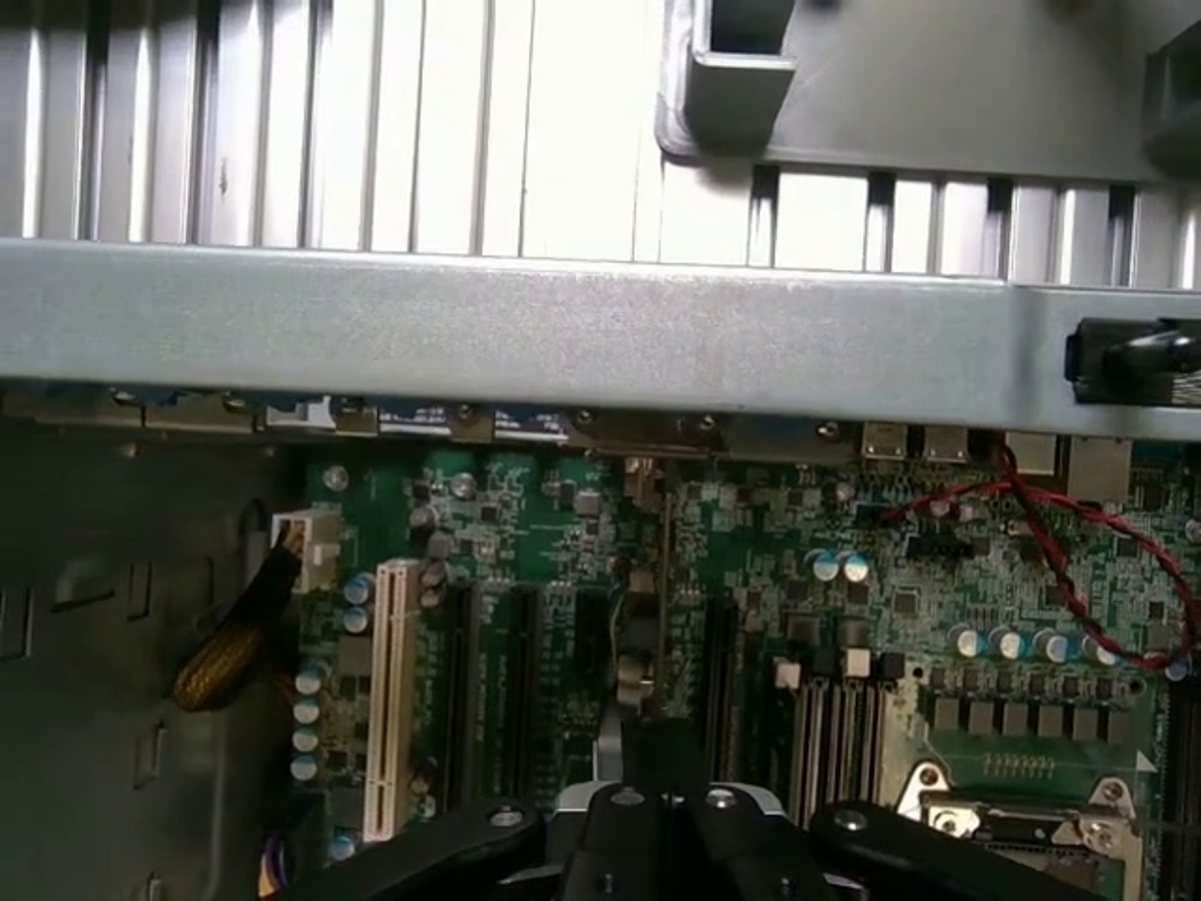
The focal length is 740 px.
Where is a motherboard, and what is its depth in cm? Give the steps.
Location: (507, 599)
Endpoints: (300, 643), (1179, 688)
Size in the image = sqrt((1179 - 300)**2 + (688 - 643)**2) = 880 px
Physical size ~ 27.7 cm
Depth = focal length * physical size / size in the image = 740 * 27.7 / 880 = 23.3 cm
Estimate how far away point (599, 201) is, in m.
0.249
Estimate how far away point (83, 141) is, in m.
0.261
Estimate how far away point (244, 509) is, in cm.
21.9
